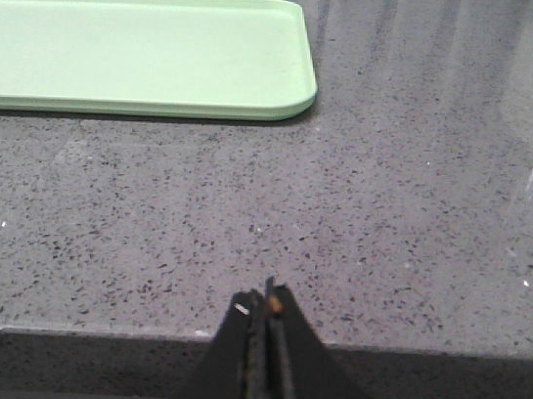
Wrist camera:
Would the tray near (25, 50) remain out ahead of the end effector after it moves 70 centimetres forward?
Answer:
nope
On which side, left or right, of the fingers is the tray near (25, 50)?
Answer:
left
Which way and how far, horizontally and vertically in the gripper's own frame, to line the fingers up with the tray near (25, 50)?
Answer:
18.6 centimetres left; 4.4 centimetres up
